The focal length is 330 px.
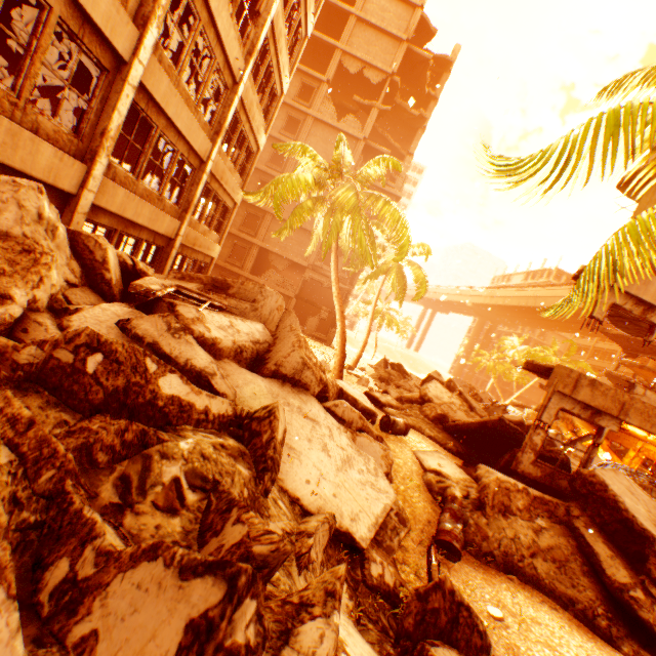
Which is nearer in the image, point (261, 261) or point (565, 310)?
point (565, 310)

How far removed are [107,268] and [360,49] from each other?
111 feet

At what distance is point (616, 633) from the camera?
18.3ft

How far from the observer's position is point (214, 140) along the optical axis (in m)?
11.9

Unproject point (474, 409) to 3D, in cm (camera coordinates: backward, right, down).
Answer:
(-1494, 665, 371)

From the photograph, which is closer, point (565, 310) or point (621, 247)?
point (621, 247)

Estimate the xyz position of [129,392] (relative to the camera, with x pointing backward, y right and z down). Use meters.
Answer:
(-3.46, -2.09, 0.68)

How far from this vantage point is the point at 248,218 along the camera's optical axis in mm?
38406

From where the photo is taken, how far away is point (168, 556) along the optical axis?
190 centimetres

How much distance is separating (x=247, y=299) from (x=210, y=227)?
27.3 feet

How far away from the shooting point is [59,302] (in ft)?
15.8

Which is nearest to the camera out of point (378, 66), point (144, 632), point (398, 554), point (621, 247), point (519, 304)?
point (144, 632)

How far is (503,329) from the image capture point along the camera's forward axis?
7819 cm

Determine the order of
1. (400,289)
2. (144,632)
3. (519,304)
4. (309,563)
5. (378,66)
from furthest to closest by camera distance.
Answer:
1. (519,304)
2. (378,66)
3. (400,289)
4. (309,563)
5. (144,632)

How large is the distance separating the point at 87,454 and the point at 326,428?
4399mm

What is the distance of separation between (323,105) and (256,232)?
12815 millimetres

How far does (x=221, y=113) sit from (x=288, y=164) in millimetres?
19213

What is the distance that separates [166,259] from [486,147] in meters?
11.4

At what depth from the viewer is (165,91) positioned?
839cm

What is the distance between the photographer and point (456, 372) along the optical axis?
225ft

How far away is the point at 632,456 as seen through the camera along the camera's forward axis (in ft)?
64.9

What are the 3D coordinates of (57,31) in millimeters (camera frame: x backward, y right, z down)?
(-7488, -6166, -6775)

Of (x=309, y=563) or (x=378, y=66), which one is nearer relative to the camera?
(x=309, y=563)
